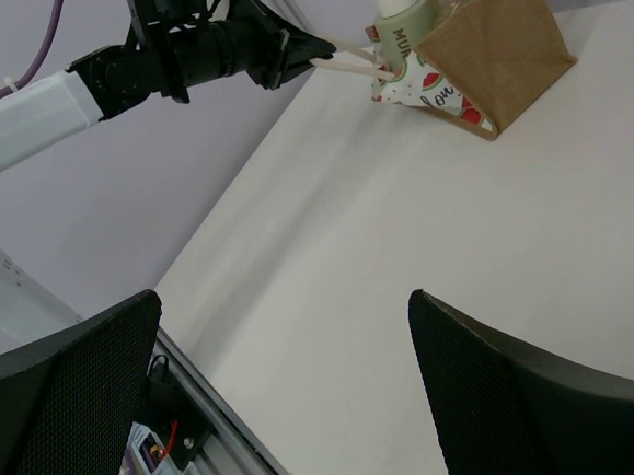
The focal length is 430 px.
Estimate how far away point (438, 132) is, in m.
0.608
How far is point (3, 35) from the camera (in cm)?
67.0
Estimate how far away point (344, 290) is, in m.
0.557
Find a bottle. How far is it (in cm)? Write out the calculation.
Position in the image: (404, 22)
Edge pixels: (375, 26), (434, 22)
Apparent size = sqrt((434 - 375)^2 + (26 - 22)^2) = 59 px
Real size: about 7.0 cm
Depth = focal length * real size / apparent size = 430 * 7.0 / 59 = 51.0 cm
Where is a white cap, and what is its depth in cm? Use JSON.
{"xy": [399, 0], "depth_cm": 50.3}
